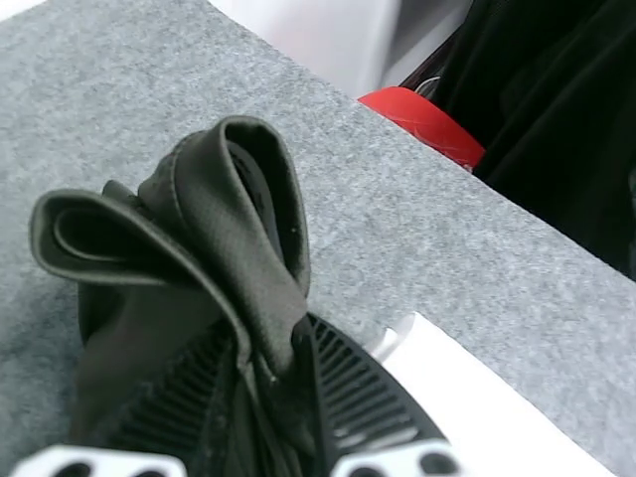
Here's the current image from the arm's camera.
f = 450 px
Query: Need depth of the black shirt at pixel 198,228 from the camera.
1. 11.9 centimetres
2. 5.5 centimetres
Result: 1
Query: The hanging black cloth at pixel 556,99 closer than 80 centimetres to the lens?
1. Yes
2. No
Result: 1
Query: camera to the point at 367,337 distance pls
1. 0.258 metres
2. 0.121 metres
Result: 1
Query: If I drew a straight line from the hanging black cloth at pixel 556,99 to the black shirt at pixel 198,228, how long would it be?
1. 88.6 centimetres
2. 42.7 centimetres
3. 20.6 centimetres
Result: 2
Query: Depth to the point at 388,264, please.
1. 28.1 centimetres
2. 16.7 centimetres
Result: 1
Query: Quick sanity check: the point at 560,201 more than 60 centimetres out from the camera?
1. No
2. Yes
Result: 1
